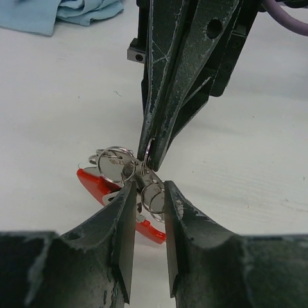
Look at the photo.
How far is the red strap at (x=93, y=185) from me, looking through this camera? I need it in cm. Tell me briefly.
18.4 cm, roughly.
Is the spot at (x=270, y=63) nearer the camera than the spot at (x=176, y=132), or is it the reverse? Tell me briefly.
I'd say the spot at (x=176, y=132).
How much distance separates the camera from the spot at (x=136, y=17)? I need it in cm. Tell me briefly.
It's about 51.6 cm away.
